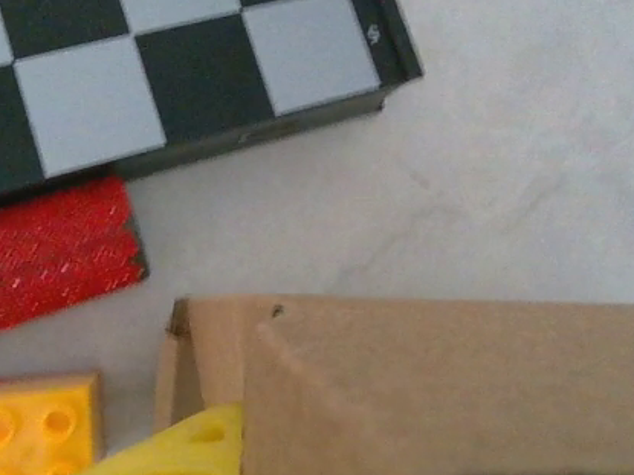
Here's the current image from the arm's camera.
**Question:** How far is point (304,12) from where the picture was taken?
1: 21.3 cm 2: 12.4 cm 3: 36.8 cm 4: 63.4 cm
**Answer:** 1

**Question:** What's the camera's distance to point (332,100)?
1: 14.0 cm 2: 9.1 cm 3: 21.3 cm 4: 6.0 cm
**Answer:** 3

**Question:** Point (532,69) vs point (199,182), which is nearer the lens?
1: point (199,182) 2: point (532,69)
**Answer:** 1

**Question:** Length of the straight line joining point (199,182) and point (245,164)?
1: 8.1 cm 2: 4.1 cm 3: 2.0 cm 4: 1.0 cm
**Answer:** 3

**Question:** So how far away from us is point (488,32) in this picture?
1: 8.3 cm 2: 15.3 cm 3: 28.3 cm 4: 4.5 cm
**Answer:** 3

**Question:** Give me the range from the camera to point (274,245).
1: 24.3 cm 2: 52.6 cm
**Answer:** 1

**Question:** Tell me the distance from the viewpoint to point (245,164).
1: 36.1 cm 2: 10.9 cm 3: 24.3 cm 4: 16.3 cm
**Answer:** 3

